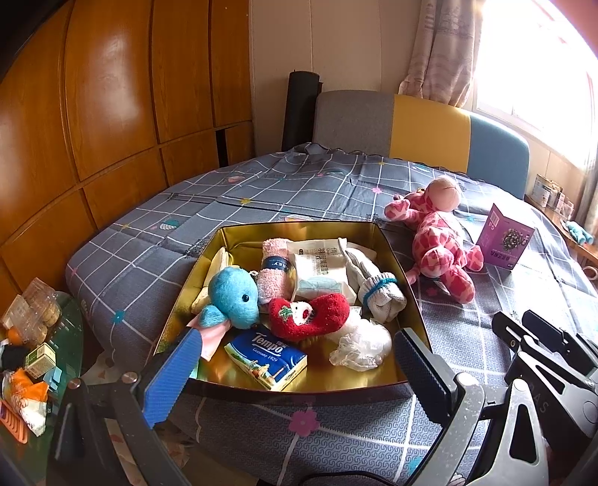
<question>Is the spot at pixel (129, 314) more in the foreground than the spot at (233, 297)? Format: JSON</question>
<answer>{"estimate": false}</answer>
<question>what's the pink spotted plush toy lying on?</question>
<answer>the bed</answer>
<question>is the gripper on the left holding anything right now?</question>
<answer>no, nothing held</answer>
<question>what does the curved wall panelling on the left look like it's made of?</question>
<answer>It looks like varnished wood.</answer>
